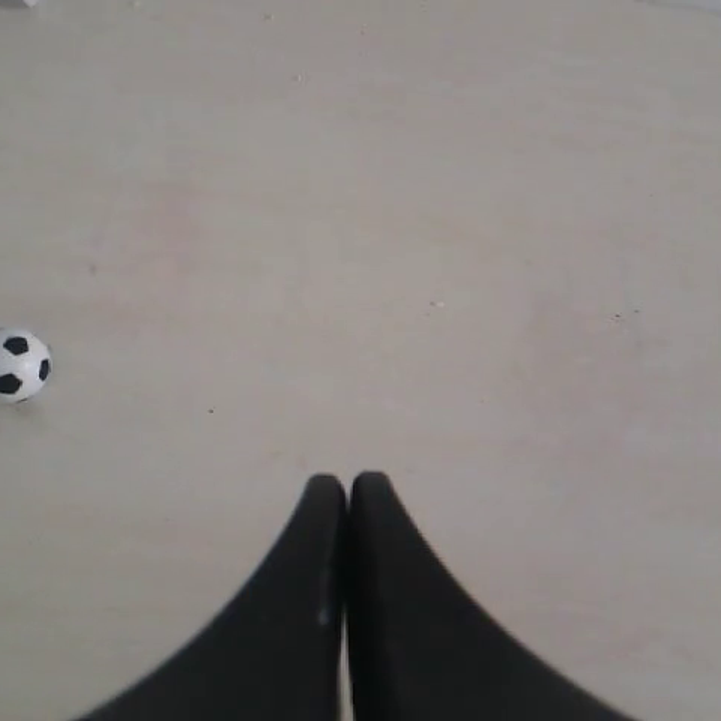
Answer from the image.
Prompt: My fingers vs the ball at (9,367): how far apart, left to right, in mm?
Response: left by 150 millimeters

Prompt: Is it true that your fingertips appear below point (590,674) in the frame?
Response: no

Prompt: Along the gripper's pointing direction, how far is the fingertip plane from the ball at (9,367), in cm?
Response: 20.4 centimeters

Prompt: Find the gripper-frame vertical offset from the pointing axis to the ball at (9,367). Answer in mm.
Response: down by 58 millimeters

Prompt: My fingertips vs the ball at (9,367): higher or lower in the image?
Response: lower

